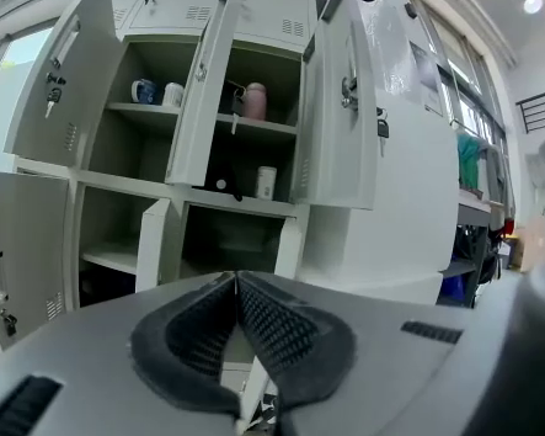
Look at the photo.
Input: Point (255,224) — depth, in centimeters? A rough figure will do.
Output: 83 centimeters
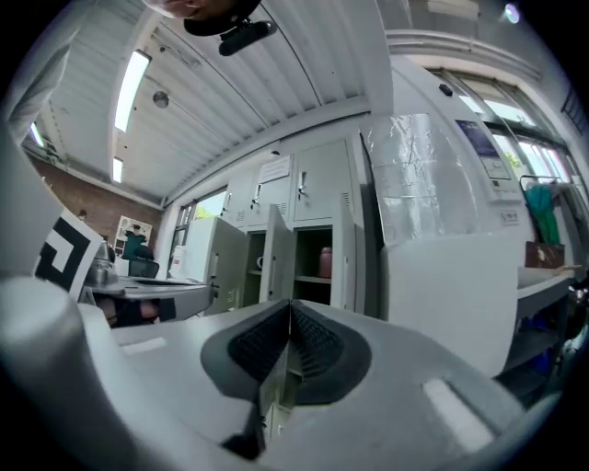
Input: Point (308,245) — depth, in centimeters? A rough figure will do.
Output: 75 centimeters
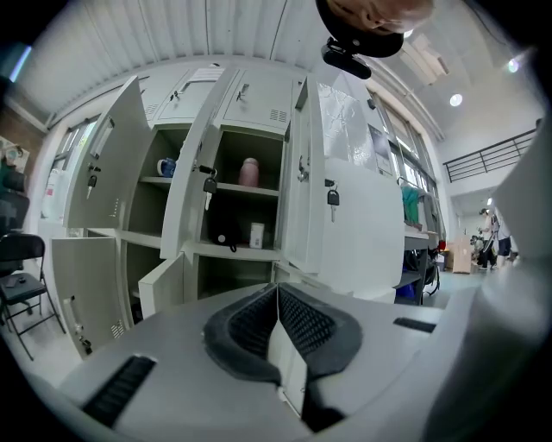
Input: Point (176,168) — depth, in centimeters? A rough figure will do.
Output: 14 centimeters
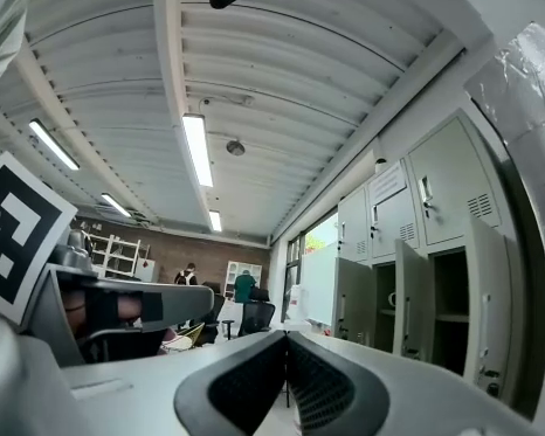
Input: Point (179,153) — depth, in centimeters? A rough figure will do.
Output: 229 centimeters
